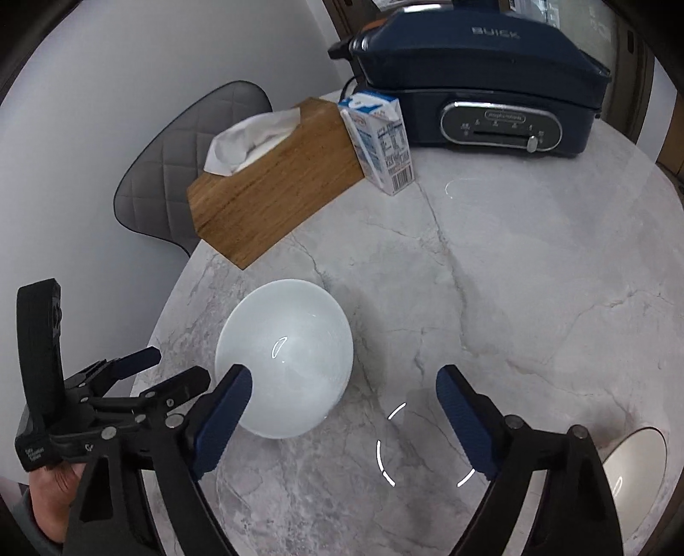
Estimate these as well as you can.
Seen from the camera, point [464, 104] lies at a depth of 202 millimetres.
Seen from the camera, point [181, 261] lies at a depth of 817 millimetres.
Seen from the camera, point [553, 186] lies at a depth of 218 millimetres.
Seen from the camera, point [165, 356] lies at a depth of 302 millimetres.
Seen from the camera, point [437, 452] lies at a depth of 168 millimetres.
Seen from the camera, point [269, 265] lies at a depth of 298 millimetres.
